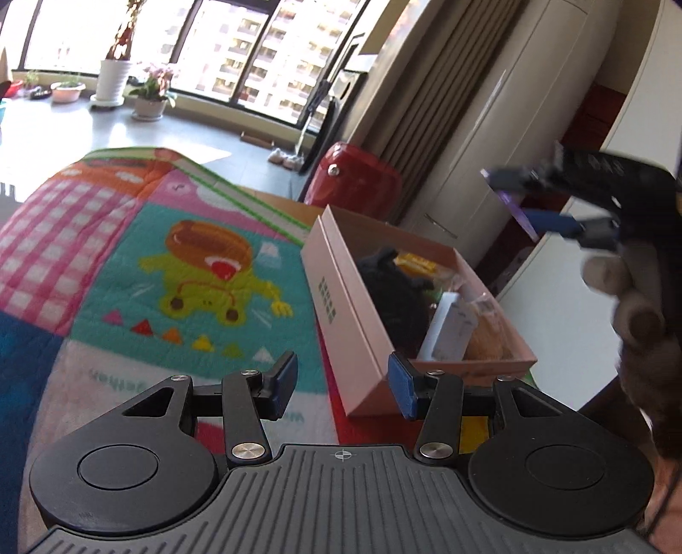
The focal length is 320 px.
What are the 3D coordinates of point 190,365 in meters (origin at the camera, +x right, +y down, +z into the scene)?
(-0.099, 0.054, 0.188)

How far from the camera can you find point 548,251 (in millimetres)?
762

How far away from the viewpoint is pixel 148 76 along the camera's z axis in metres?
1.704

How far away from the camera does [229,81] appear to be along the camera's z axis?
2240 mm

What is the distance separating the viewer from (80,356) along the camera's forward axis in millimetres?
143

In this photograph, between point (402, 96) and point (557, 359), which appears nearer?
point (557, 359)

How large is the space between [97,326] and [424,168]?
115.8 centimetres

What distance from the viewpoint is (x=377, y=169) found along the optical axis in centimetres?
84.7

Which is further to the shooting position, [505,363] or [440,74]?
[440,74]

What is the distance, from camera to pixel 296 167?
214.1 centimetres

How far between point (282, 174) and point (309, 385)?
6.751 ft

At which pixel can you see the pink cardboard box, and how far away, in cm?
[341, 307], 24.8 cm

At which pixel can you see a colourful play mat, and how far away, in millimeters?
(171, 264), 245 millimeters

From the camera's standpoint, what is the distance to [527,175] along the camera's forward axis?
0.170 m

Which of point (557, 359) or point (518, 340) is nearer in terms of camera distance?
point (518, 340)

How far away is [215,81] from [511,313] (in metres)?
2.783

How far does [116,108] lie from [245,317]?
277.6 centimetres

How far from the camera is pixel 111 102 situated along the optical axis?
171.2 centimetres

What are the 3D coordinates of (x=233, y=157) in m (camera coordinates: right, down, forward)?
(-0.727, -0.836, 1.947)

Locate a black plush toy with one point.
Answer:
(392,290)

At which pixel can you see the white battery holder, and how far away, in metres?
(448, 328), 0.244 metres
